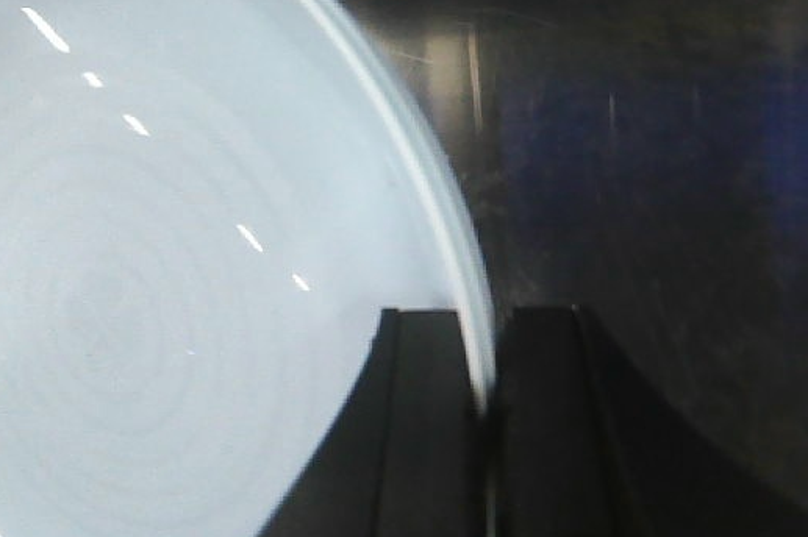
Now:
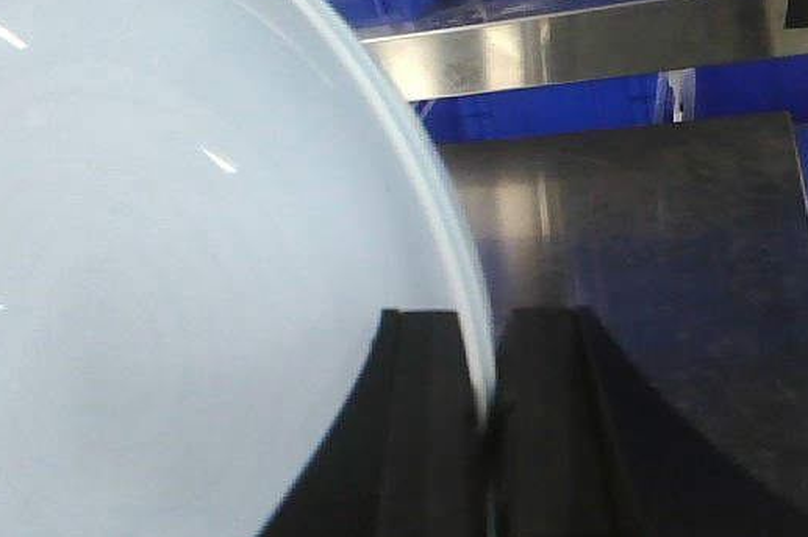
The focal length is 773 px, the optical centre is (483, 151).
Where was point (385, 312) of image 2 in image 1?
on the gripper
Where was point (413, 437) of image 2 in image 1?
on the gripper
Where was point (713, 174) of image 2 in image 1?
[705, 46]
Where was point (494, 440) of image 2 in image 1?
on the gripper
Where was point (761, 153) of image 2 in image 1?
[770, 12]
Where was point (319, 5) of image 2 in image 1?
moved
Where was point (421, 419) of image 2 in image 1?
on the gripper
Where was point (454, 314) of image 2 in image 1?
on the gripper
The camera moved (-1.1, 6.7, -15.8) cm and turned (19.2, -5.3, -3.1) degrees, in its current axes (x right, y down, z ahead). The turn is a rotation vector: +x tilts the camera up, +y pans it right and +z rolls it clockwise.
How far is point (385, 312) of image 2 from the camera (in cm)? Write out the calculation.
Match in image 1: it moves with the camera, so can't triangulate
Depth by eye: about 11.3 cm
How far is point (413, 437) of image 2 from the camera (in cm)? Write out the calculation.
Match in image 1: it moves with the camera, so can't triangulate
Depth by eye: about 8.7 cm
